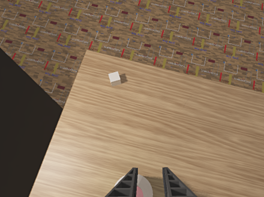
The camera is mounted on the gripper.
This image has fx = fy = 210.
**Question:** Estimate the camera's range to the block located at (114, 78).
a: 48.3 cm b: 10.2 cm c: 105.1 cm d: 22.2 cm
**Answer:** a: 48.3 cm

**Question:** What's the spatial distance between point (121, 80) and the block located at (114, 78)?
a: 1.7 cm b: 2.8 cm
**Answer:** b: 2.8 cm

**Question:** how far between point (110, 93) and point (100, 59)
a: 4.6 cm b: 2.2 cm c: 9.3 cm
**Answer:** c: 9.3 cm

